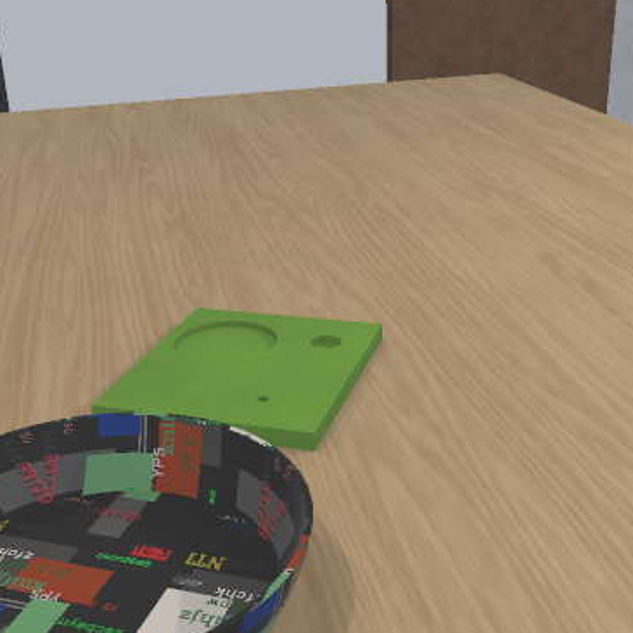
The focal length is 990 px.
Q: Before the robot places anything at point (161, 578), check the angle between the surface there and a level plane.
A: around 0°
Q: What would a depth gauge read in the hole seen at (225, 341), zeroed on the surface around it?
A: around 0.003 metres
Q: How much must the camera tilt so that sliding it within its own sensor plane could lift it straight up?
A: around 23°
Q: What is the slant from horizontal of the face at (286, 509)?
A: around 70°
